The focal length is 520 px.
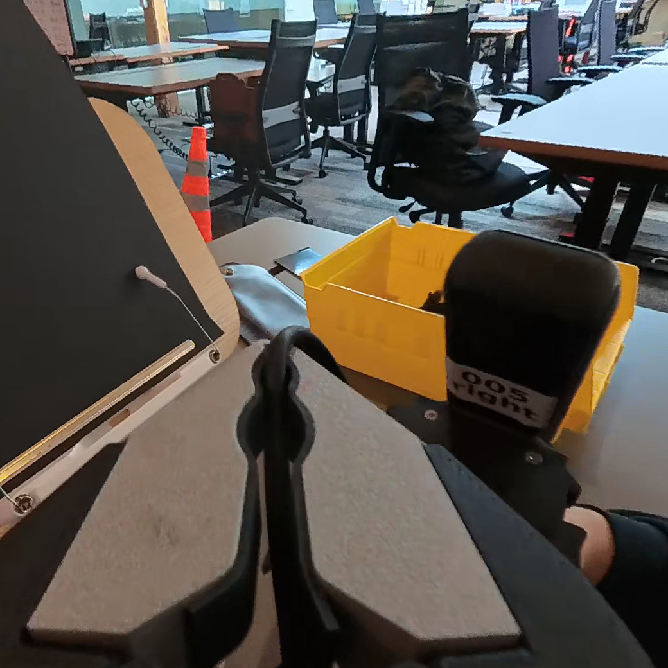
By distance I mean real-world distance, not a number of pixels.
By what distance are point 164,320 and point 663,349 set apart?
563mm

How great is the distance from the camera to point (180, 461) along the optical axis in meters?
0.087

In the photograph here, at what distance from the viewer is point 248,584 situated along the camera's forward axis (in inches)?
2.81

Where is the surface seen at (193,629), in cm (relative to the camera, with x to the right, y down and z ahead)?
(-1.8, 3.9, 6.2)

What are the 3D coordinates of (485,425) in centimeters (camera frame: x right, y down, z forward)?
(5.9, 3.8, 21.1)

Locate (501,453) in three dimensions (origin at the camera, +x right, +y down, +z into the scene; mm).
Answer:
(62, 46, 199)

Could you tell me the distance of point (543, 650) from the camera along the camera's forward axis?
6.2 centimetres

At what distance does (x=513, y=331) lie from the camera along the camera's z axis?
160 millimetres

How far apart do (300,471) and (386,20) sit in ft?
8.287

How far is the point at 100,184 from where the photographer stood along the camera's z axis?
405 mm

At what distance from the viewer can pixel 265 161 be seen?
9.375ft

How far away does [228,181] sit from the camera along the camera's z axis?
12.830 feet

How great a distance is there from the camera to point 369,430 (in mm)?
99

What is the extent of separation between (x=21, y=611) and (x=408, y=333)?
1.512ft

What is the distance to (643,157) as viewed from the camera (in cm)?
156.1
